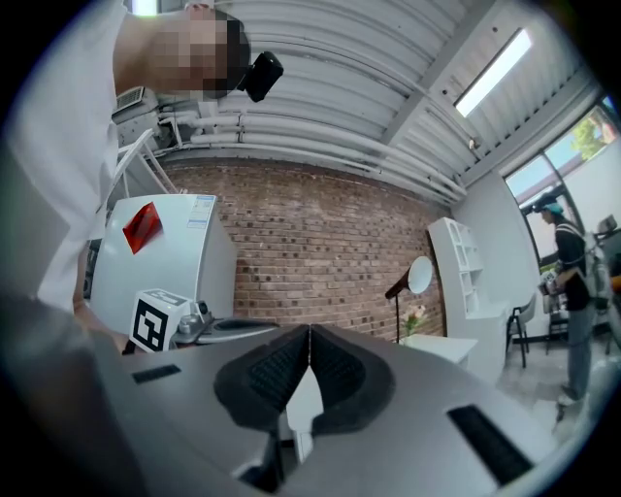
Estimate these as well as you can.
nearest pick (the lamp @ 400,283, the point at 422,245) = the lamp @ 400,283
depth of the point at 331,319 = 3.3 feet
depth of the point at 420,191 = 6.1 feet
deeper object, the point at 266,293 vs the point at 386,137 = the point at 386,137
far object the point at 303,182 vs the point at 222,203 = the point at 303,182
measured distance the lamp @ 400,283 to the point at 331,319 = 1.9 feet
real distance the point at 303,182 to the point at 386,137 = 3.8 feet
